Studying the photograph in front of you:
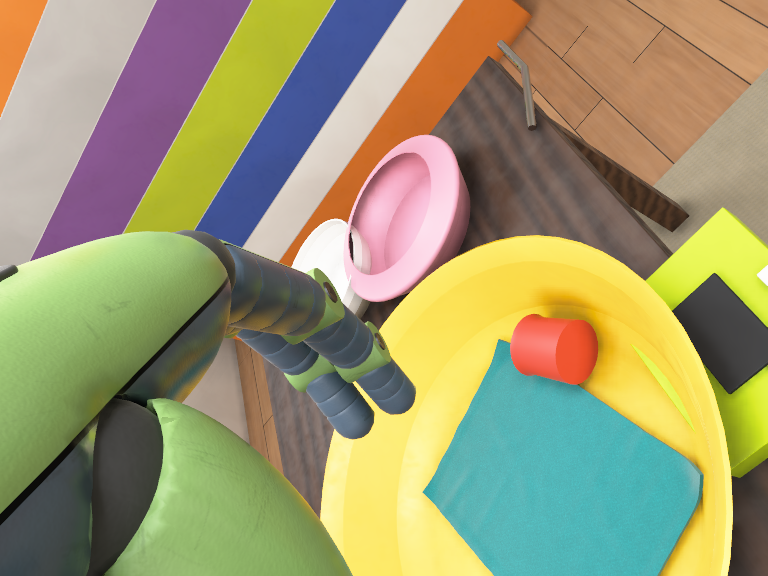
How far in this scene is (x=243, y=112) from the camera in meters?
2.505

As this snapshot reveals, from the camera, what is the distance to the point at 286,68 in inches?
95.97

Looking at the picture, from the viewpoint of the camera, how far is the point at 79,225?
103.68 inches

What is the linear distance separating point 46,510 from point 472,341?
1073mm

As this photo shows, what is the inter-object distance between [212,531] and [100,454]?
1.5 cm

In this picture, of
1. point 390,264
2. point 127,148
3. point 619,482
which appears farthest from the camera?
point 127,148

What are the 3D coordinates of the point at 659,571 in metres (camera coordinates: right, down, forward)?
(0.322, 0.332, 0.800)

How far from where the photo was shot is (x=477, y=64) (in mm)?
2626

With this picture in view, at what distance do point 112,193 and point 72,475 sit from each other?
272.9cm

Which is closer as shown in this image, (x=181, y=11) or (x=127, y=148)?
(x=181, y=11)

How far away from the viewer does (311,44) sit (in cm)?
240.4

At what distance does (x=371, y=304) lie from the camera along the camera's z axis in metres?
1.482

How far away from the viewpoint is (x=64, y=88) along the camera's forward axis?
228.2cm

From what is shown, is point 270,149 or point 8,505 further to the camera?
point 270,149

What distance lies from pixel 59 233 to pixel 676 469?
8.059ft

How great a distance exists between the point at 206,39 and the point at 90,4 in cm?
36.3

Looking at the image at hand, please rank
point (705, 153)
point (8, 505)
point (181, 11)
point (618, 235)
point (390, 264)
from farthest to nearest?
point (181, 11)
point (705, 153)
point (390, 264)
point (618, 235)
point (8, 505)

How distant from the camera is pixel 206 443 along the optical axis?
8.1 cm

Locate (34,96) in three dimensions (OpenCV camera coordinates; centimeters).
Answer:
(-116.3, -63.7, 227.4)

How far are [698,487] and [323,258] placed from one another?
104.2cm

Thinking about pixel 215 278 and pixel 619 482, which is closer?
pixel 215 278

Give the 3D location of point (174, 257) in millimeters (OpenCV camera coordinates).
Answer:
(-33, -5, 109)

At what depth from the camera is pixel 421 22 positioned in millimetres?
2457
